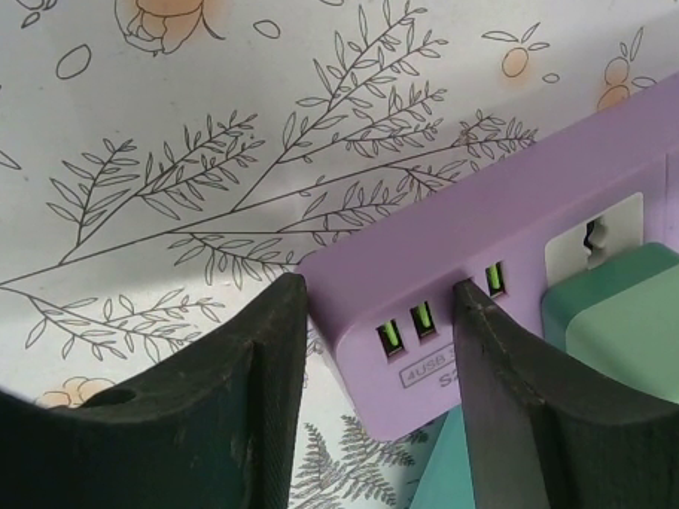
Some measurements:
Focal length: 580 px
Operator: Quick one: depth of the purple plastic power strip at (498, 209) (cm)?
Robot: 15.1 centimetres from the camera.
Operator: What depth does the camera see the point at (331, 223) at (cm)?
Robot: The depth is 15.8 centimetres.
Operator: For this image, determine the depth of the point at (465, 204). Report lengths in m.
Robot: Approximately 0.156 metres.
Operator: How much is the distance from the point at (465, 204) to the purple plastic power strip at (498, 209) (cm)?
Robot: ~1.0 centimetres
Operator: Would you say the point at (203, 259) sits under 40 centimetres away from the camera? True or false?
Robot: True
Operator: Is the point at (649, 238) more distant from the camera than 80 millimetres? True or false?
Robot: True
